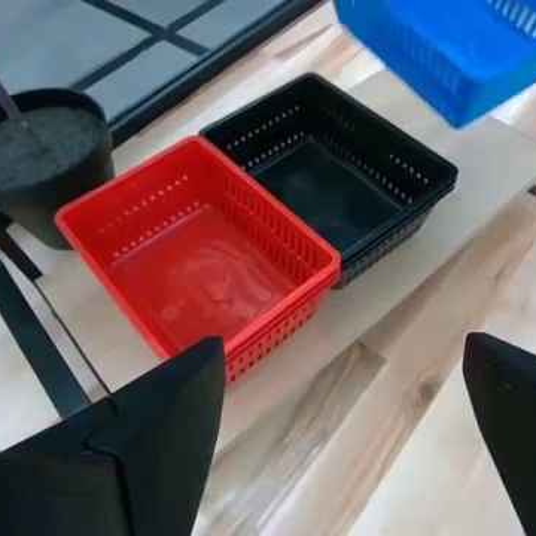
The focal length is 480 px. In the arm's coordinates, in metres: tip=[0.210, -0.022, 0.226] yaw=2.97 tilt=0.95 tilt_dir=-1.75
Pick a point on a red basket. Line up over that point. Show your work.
Red basket: at (197, 261)
Spot straight below the gripper: (313, 515)
Offset right in the picture ≈ -0.084 m
Offset up in the picture ≈ 0.161 m
Picture right, in the arm's axes = (cos(yaw), sin(yaw)) = (cos(2.97), sin(2.97)) = (-0.985, 0.171)
Picture up, in the arm's axes = (-sin(yaw), cos(yaw)) = (-0.171, -0.985)
Move = offset right * picture right + offset up * picture up = -0.084 * (-0.985, 0.171) + 0.161 * (-0.171, -0.985) = (0.055, -0.173) m
New position = tip + move = (0.210, -0.022) + (0.055, -0.173) = (0.265, -0.195) m
Distance to move = sqrt(0.055^2 + (-0.173)^2) = 0.182 m
Lined up before moving (within 0.02 m)? 0.182 >= 0.02, so no
